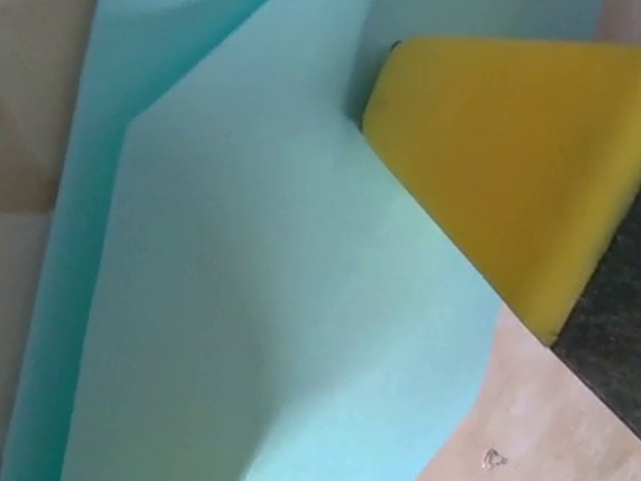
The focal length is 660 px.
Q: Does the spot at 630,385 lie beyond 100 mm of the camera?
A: no
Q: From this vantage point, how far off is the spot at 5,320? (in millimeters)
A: It's 73 mm away.
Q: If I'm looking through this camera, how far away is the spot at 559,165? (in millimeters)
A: It's roughly 71 mm from the lens.
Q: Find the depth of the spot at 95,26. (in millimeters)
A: Looks like 71 mm.
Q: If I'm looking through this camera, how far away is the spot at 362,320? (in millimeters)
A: The camera is 111 mm from the spot at 362,320.
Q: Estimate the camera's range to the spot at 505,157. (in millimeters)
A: The spot at 505,157 sits about 76 mm away.
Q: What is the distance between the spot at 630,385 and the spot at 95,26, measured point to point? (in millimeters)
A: 67 mm or so.
